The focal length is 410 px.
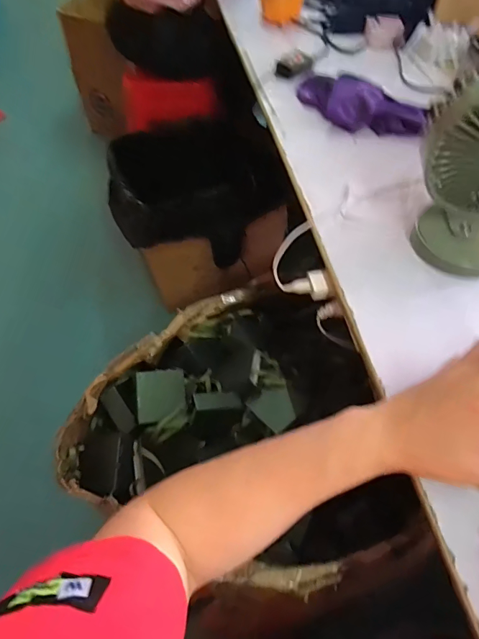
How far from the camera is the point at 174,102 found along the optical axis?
1.357m

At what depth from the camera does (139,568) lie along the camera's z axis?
0.249m

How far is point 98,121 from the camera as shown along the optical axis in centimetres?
200.4

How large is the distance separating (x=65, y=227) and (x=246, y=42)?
1.195m

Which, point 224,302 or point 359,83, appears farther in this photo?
point 224,302

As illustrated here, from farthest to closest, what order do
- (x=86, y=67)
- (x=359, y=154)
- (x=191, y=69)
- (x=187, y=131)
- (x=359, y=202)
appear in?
1. (x=86, y=67)
2. (x=191, y=69)
3. (x=187, y=131)
4. (x=359, y=154)
5. (x=359, y=202)

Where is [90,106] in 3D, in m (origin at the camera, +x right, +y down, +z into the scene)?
(-0.707, -1.014, 1.944)

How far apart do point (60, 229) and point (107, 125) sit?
0.617m

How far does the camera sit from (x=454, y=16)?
33.02 inches

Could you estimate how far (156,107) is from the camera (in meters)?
1.346

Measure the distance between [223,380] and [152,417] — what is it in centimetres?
14.5

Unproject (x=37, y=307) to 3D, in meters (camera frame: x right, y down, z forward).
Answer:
(-0.867, -0.051, 1.750)

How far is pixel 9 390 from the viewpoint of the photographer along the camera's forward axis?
1635 mm

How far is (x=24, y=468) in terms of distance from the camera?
1607 millimetres

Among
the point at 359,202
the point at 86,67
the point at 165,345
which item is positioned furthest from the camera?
the point at 86,67

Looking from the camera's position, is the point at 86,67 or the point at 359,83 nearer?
the point at 359,83

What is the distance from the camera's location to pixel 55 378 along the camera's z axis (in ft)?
5.770

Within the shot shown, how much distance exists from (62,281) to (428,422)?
177.7cm

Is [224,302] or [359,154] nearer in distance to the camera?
[359,154]

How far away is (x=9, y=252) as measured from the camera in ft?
5.603

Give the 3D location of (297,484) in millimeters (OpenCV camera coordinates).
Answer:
(45, 129, 320)

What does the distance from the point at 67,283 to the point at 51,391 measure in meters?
0.475

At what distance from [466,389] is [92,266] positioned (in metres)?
1.759
